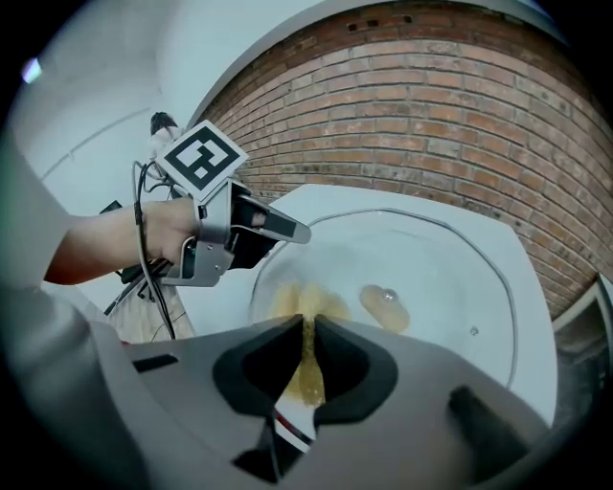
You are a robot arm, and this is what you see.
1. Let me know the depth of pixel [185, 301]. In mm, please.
Its depth is about 247 mm.
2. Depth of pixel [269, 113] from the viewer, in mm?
Maybe 627 mm.
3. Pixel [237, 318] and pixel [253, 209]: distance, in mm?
Somewhere around 182 mm.
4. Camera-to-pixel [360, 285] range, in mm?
Approximately 223 mm.
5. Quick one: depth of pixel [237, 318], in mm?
Looks like 212 mm.
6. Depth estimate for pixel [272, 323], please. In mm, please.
It's roughly 91 mm from the lens.
